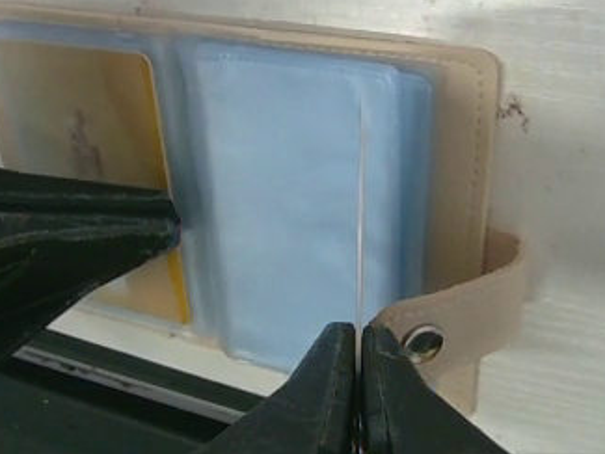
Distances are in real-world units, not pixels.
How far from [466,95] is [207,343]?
0.403ft

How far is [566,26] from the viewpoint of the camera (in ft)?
0.473

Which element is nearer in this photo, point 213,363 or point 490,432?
point 490,432

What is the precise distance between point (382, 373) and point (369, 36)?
0.088m

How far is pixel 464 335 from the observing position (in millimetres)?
158

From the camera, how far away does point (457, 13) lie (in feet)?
0.509

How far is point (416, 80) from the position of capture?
16.3 cm

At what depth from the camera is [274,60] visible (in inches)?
6.95

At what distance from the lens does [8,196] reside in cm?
17.9

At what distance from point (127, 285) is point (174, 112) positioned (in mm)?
70

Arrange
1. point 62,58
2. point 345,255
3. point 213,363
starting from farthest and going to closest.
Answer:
point 213,363 > point 62,58 > point 345,255

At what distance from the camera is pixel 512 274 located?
0.527 feet

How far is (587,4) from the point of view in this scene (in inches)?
5.54

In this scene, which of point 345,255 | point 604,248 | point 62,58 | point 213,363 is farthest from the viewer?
point 213,363

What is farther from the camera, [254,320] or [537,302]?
[254,320]

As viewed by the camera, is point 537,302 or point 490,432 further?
point 490,432

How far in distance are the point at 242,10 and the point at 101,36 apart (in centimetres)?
4.4

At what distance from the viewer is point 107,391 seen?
0.293 m

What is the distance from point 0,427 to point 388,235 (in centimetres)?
24.1

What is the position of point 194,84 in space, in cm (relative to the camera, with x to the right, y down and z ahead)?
(-2.7, -3.6, 19.1)

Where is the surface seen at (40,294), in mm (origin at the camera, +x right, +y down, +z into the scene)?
(-68, 18, 199)

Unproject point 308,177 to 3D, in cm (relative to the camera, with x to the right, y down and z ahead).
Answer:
(0.2, -1.2, 18.3)

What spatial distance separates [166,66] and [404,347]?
9.8cm
